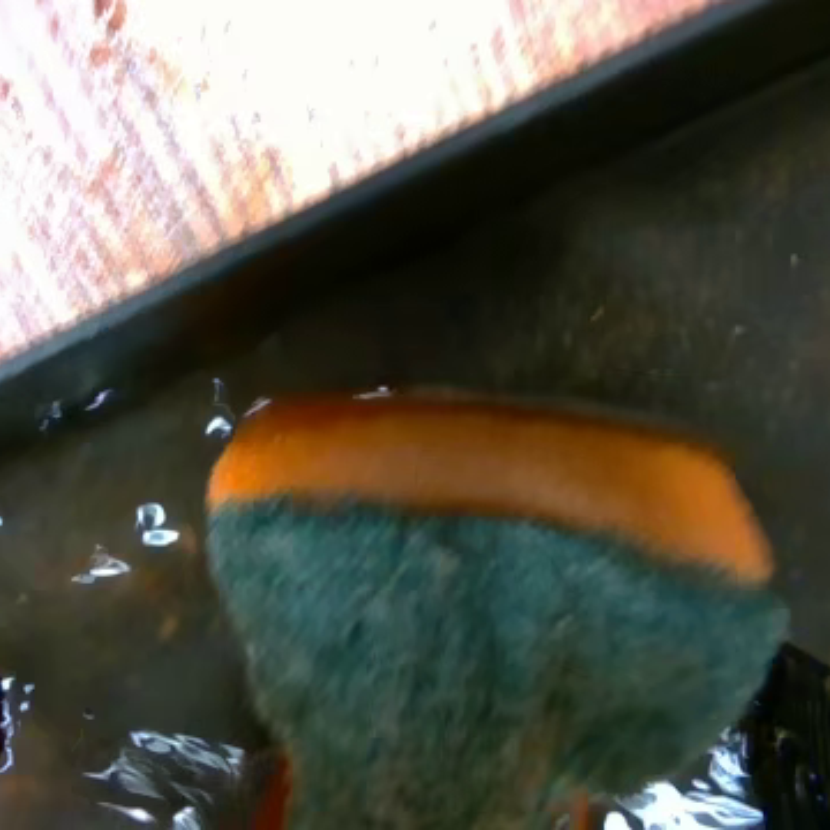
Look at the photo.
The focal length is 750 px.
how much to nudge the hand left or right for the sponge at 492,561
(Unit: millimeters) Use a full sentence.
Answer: The TCP must translate sideways to align with the sponge at 492,561, by 12 mm right.
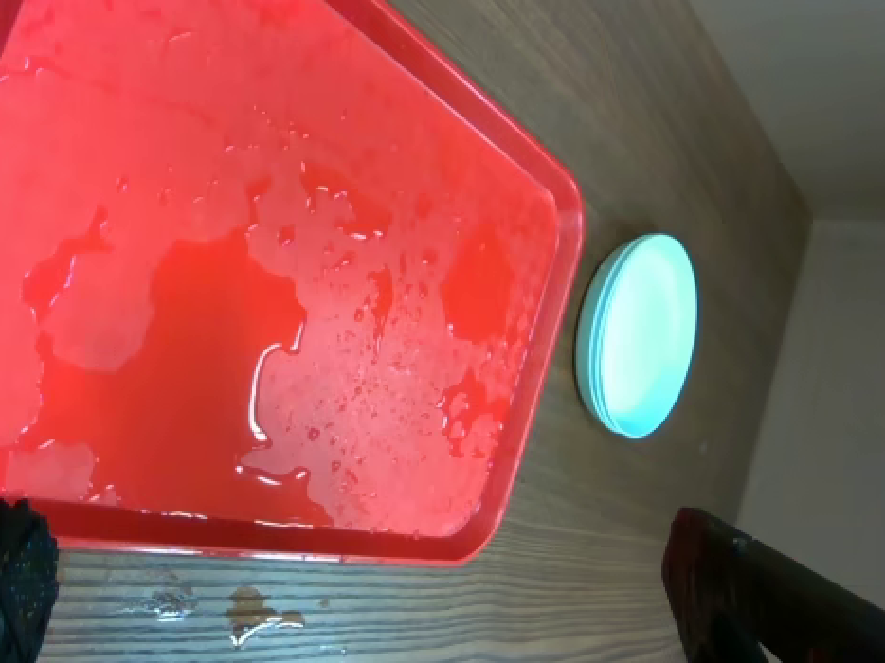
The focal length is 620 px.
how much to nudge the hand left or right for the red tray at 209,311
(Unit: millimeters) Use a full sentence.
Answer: The TCP must translate sideways to align with the red tray at 209,311, by 72 mm left.
